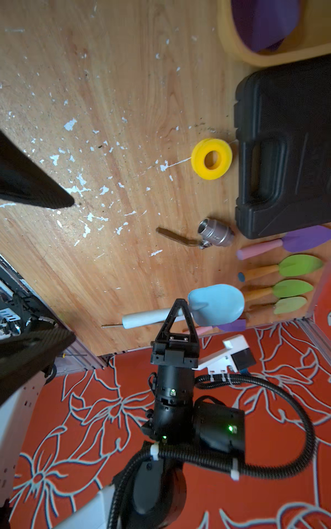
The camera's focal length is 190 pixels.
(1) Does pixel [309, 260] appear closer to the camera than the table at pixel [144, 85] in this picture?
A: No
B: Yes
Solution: A
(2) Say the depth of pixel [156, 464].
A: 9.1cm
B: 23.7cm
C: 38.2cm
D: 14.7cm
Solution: B
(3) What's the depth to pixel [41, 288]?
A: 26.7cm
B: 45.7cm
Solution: B
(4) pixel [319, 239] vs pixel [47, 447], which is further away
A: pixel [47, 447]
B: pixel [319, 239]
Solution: A
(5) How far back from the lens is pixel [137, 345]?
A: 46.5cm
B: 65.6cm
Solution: B
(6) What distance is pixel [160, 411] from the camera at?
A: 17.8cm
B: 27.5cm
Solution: B
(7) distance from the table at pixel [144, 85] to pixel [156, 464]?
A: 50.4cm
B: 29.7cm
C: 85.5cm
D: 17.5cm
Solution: A
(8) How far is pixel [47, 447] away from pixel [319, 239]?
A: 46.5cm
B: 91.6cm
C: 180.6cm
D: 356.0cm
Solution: B
